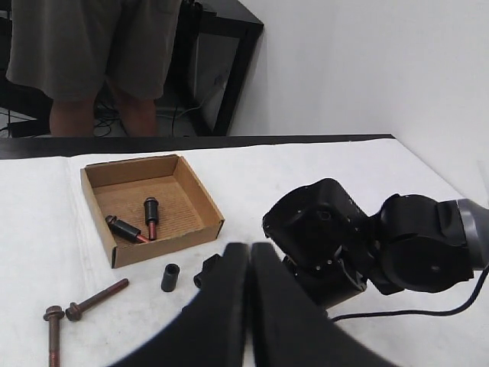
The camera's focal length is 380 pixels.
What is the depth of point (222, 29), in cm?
146.5
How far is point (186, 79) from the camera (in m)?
2.335
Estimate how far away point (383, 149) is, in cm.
92.2
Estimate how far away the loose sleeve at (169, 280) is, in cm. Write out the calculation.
Physical size ≈ 3.6 cm
Edge pixels: (166, 292), (174, 264)
Size in pixels = √((174 − 166)² + (292 − 264)²) = 29 px
Distance from the camera = focal length × physical size / size in pixels = 380 × 3.6 / 29 = 47.2 cm
